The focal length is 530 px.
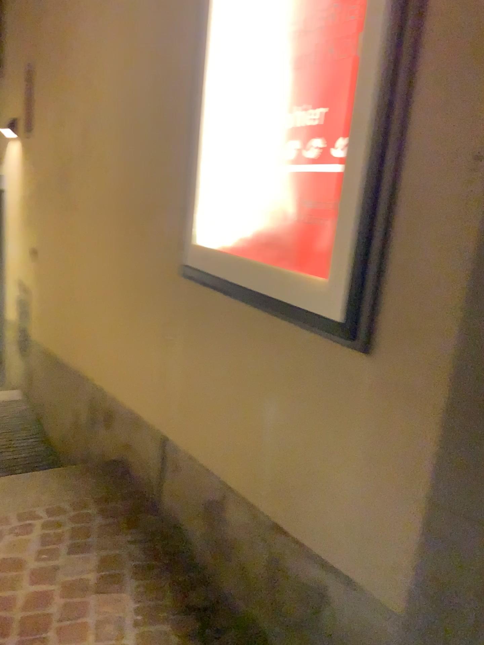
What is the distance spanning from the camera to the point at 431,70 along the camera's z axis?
0.99 metres

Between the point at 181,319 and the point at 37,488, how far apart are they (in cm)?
116

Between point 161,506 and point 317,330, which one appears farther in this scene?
point 161,506

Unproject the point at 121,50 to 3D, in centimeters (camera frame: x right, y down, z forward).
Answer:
(-58, -127, 256)

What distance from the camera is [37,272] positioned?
445 cm

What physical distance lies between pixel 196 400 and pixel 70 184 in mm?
2190

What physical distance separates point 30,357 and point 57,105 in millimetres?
2153

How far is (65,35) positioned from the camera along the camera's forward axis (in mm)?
3477

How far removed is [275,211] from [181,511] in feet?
3.92

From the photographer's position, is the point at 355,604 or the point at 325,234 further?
the point at 325,234

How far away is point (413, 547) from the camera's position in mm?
1071

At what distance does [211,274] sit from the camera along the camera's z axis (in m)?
1.71

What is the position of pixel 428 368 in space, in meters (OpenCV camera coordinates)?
(0.36, 0.10, 1.03)

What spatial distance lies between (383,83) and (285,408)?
82 cm

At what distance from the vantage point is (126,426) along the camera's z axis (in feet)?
8.50

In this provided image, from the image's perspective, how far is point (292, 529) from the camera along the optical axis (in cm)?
142

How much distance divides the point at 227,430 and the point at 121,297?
3.90ft

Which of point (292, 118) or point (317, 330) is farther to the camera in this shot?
point (292, 118)

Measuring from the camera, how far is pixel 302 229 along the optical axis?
149 cm

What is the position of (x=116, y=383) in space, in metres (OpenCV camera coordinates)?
(-0.64, 0.35, 2.73)

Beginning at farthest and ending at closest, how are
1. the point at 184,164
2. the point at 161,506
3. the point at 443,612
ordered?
the point at 161,506 → the point at 184,164 → the point at 443,612

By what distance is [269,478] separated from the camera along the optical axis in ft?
4.97

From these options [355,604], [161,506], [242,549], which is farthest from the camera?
[161,506]
